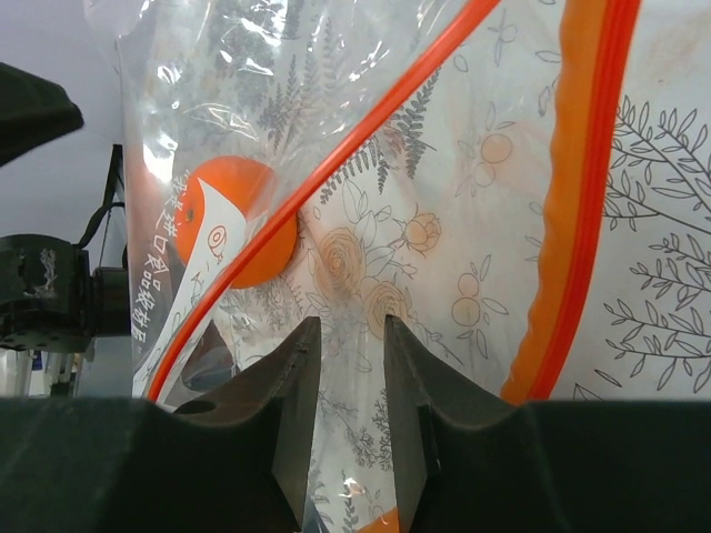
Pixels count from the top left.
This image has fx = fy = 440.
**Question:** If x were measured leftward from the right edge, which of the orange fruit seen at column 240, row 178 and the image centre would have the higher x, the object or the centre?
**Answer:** The object.

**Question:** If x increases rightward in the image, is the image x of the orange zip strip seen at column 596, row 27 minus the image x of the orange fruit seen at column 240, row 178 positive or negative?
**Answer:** Positive.

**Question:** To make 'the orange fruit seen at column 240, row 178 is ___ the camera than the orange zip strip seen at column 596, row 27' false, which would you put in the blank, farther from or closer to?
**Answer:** Closer to.

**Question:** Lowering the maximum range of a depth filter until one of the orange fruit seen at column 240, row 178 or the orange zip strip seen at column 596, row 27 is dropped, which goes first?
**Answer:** The orange fruit.

